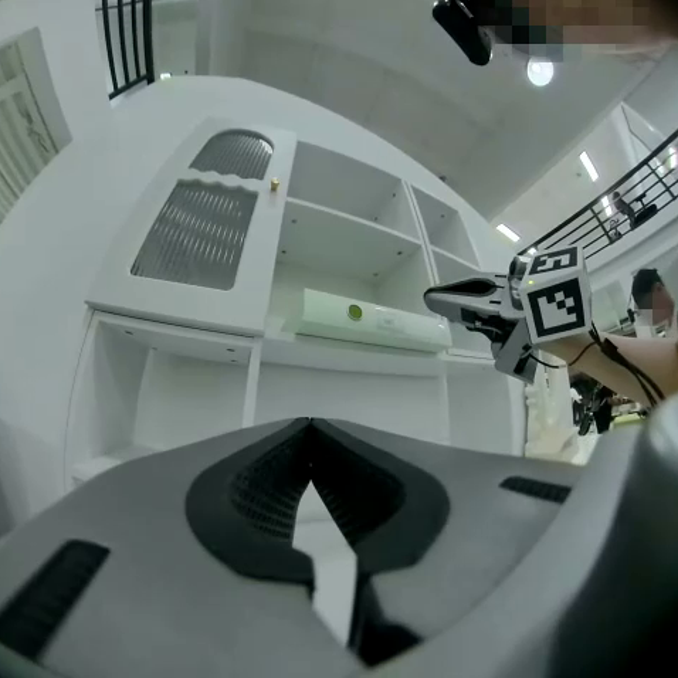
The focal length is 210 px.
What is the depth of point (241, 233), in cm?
37.0
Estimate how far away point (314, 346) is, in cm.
36.3
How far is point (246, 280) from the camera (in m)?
0.34
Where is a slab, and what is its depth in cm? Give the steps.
Location: (368, 325)
Edges: (366, 344), (373, 303)
Apparent size = √((373 − 366)² + (344 − 303)²) = 42 px
Actual size ≈ 7.1 cm
Distance from the camera = focal length × actual size / apparent size = 210 × 7.1 / 42 = 35.5 cm
